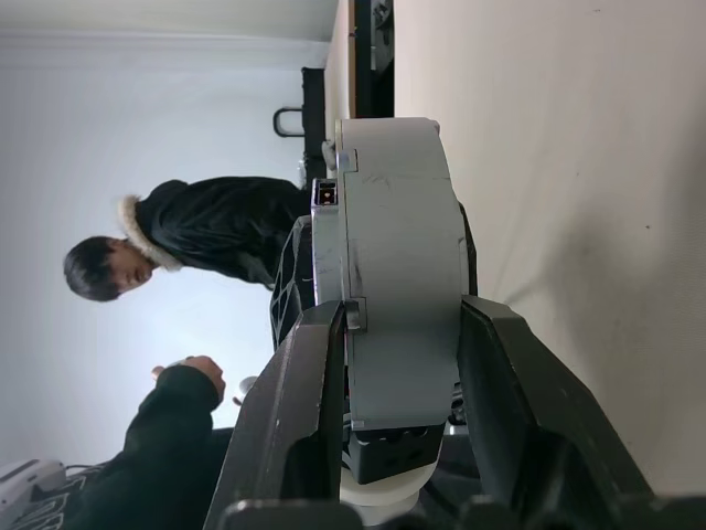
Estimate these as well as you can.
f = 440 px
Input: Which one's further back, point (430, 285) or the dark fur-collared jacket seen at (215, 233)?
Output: The more distant is the dark fur-collared jacket seen at (215, 233).
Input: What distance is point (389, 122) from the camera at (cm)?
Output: Depth: 11.5 cm.
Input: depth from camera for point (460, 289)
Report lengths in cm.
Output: 9.1 cm from the camera.
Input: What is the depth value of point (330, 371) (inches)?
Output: The camera is 2.8 in from point (330, 371).
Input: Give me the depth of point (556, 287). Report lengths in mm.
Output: Roughly 216 mm from the viewpoint.
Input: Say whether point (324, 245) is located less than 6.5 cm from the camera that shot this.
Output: No
